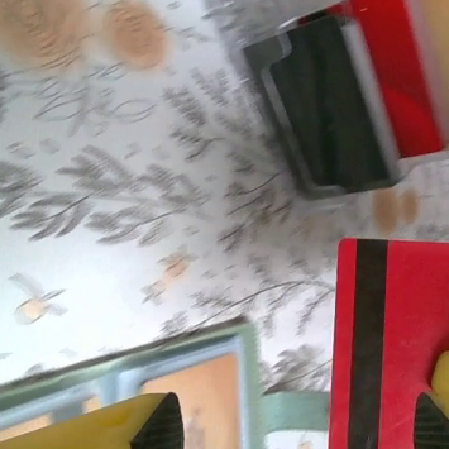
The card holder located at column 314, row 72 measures 6 centimeters across.
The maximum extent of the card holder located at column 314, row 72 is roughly 9 centimeters.
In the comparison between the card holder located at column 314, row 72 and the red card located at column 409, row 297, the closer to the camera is the red card.
